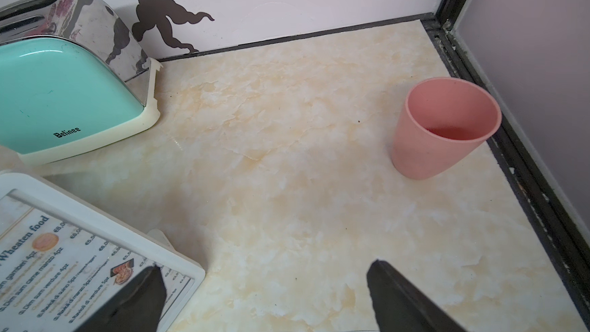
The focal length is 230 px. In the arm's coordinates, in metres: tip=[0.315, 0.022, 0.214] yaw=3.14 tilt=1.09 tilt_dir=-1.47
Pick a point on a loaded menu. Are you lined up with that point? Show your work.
Loaded menu: pixel (37, 268)
Going straight down, the gripper lands at: (300, 305)
Offset right in the picture ≈ -0.177 m
Offset up in the picture ≈ 0.014 m
Picture right, in the arm's axes = (cos(yaw), sin(yaw)) = (cos(3.14), sin(3.14)) = (-1.000, 0.002)
Picture up, in the arm's axes = (-sin(yaw), cos(yaw)) = (-0.002, -1.000)
Move = offset right * picture right + offset up * picture up = -0.177 * (-1.000, 0.002) + 0.014 * (-0.002, -1.000) = (0.177, -0.014) m
Goal = tip + move = (0.315, 0.022) + (0.177, -0.014) = (0.492, 0.008) m
Distance to move = sqrt(0.177^2 + (-0.014)^2) = 0.178 m
Lined up (within 0.02 m)? 0.178 >= 0.02, so no
